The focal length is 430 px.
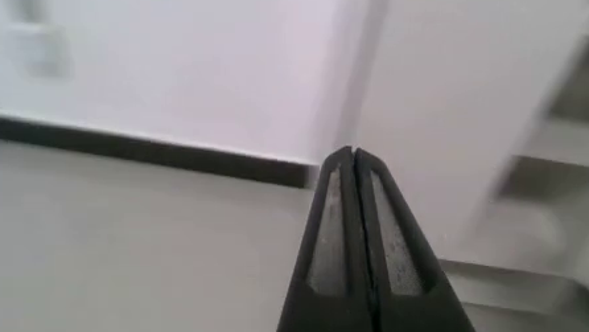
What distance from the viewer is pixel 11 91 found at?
1004mm

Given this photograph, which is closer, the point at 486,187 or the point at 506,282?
the point at 486,187

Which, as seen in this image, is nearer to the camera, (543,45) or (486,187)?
(543,45)

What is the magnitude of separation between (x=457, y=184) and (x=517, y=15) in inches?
11.37

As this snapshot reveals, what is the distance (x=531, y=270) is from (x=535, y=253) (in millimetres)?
45

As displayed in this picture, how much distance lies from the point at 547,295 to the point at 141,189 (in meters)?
0.99

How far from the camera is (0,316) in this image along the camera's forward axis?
2.626 feet

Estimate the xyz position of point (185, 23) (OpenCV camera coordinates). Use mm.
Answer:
(-219, -284, 877)

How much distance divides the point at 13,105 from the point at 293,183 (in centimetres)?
68.1

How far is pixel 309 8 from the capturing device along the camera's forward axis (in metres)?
0.84

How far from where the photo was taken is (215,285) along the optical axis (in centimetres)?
89.6

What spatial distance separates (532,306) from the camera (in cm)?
96.6

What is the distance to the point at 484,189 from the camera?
2.338ft

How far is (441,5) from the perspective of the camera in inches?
20.65

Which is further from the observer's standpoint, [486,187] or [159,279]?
[159,279]

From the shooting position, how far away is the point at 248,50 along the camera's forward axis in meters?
0.90

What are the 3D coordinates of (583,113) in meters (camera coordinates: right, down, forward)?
(0.593, -0.109, 0.849)

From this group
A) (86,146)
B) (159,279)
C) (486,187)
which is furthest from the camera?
(86,146)

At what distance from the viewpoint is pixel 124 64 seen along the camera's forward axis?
94.2 centimetres

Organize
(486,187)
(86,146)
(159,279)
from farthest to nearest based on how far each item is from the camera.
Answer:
1. (86,146)
2. (159,279)
3. (486,187)

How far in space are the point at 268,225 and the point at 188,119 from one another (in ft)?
1.02

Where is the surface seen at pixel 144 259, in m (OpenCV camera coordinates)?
(-0.318, 0.199, 0.912)

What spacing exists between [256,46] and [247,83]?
0.09 metres
